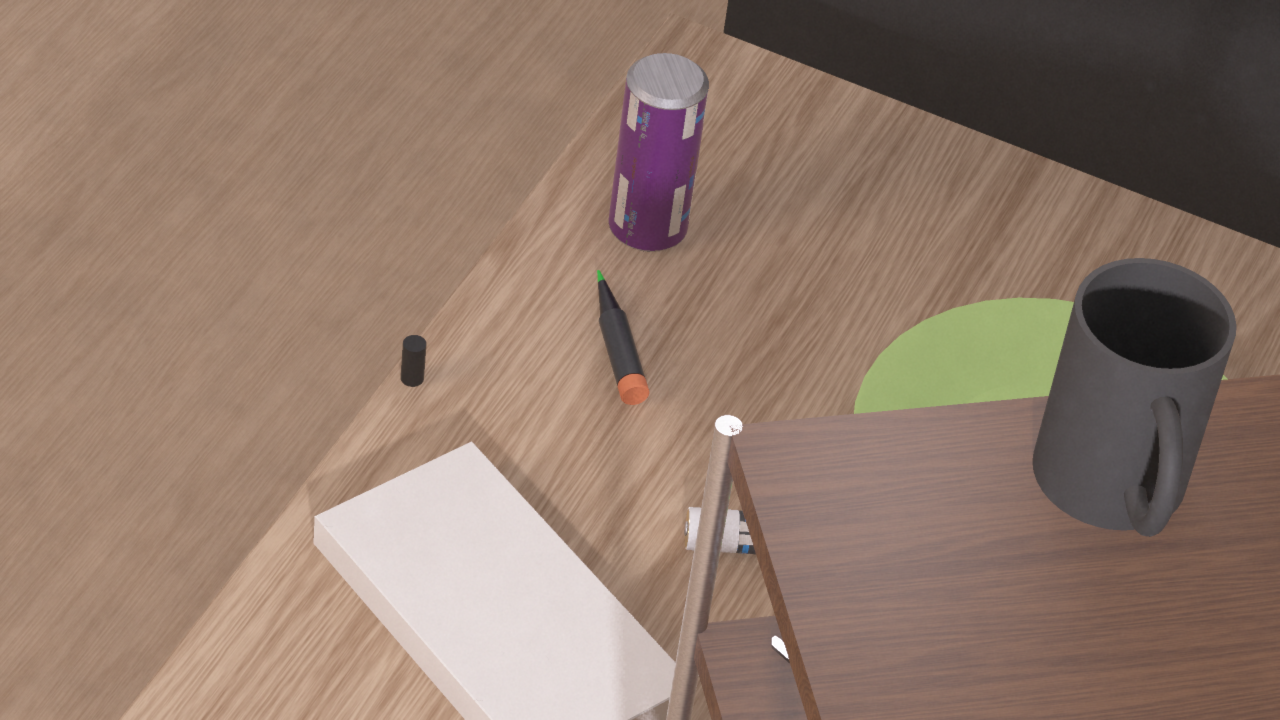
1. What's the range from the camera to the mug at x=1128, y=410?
Roughly 1.42 meters
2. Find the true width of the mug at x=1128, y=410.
Roughly 0.07 meters
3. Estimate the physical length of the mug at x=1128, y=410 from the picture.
Roughly 0.12 meters
